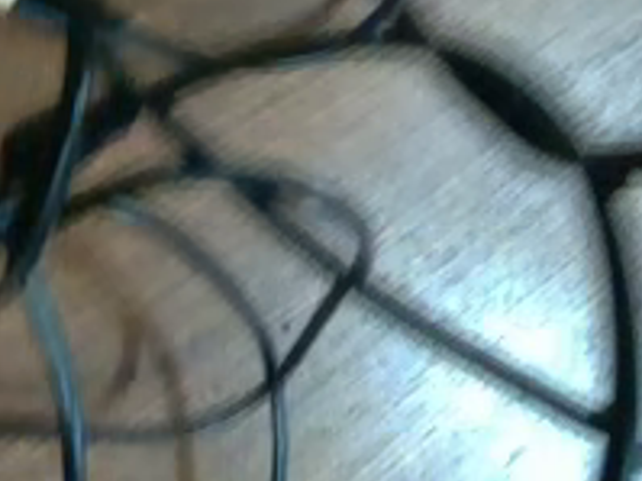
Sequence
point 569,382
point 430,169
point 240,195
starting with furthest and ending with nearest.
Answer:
point 569,382 > point 430,169 > point 240,195

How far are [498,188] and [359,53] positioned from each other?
0.057 m

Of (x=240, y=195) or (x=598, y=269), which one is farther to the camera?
(x=598, y=269)

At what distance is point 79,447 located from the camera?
9.24 inches

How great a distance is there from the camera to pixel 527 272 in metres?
0.294

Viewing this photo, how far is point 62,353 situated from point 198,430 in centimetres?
3.8

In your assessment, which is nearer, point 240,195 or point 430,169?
point 240,195

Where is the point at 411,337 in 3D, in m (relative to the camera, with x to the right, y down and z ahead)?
(0.024, 0.025, 0.276)

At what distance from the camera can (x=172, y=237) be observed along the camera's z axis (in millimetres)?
240

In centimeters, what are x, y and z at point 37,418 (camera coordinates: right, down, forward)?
(-6.0, 3.8, 22.9)

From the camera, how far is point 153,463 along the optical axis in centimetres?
24.4

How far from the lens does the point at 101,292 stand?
0.764 feet

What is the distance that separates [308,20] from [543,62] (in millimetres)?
75

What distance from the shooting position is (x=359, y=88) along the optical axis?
26.0 centimetres

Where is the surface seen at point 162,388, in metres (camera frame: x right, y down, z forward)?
(-0.036, 0.034, 0.243)

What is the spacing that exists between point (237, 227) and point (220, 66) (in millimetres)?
38

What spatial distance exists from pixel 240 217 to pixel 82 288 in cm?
4.0

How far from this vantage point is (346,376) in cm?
26.8

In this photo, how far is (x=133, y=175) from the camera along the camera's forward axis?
0.234m

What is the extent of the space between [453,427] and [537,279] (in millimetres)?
48

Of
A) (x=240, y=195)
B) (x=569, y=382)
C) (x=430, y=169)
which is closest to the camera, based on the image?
(x=240, y=195)

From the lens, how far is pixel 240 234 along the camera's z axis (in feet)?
0.813
